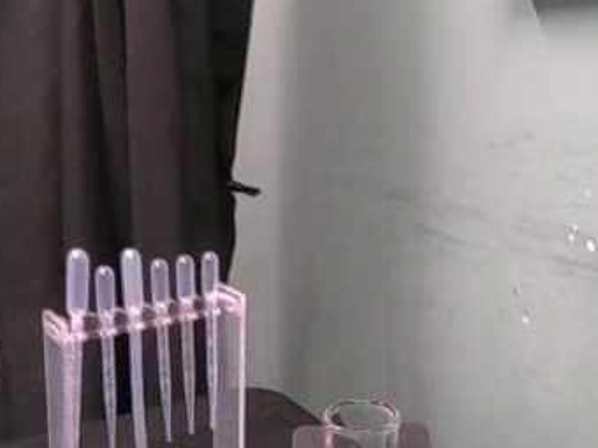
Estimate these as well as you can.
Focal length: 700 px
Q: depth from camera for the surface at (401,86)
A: Estimated at 40.4 in.
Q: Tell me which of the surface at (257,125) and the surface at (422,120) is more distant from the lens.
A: The surface at (257,125) sits farther back.
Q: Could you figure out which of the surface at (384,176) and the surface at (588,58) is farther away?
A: the surface at (384,176)
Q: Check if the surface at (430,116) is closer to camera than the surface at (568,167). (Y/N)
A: N
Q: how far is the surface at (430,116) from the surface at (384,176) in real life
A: About 5.5 in, straight-line.
